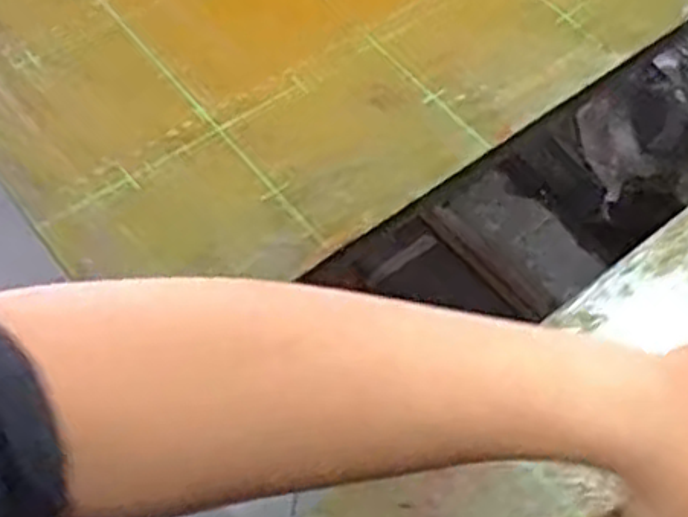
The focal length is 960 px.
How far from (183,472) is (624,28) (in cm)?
36.6

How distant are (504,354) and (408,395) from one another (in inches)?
1.24

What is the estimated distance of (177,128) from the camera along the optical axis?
1.649ft

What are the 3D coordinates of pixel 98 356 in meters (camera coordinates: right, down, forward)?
(-0.069, 0.027, 0.293)

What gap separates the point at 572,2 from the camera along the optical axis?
54.3 centimetres

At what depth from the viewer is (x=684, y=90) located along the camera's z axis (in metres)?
1.034

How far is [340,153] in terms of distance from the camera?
492 mm

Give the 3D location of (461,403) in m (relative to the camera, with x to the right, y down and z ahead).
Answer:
(0.035, 0.042, 0.284)

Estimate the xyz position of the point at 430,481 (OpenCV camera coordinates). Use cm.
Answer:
(3.6, 8.8, 39.6)

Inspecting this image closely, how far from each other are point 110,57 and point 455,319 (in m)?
0.311

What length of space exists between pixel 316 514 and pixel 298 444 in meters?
0.110

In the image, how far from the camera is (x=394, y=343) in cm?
28.8

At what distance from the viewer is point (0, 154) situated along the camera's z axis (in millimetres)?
499

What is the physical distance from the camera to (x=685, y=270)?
0.444 m

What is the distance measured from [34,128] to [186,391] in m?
0.265

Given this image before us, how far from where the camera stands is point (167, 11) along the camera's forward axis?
55.2cm

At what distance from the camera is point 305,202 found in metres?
0.477

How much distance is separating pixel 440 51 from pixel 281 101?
92mm
